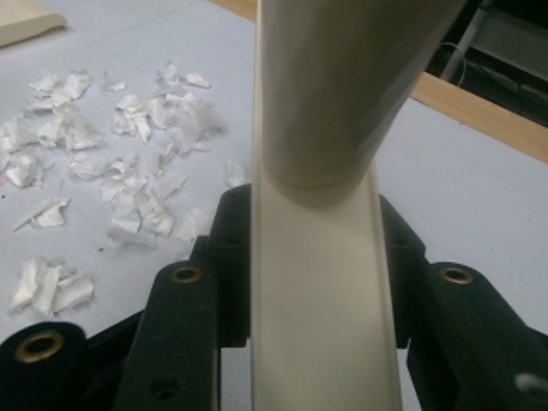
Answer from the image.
- Which is nearer to the camera, would you say: the point at 206,96 or the point at 451,40?
- the point at 206,96
- depth check: the point at 197,45 vs the point at 177,131, which is farther
- the point at 197,45
- Is the point at 437,95 more than 90 centimetres from where the picture was taken? Answer yes or no.
- no
- In this picture, how far from the camera is the point at 220,76?
- 34.1 centimetres
- The point at 220,76 to the point at 197,45, how far?
- 5.7 centimetres
- How far away does the point at 204,35 sit from the point where this was shot?
- 38.4 centimetres
- Distance, the point at 204,35 to the point at 437,95?
- 25.5 centimetres
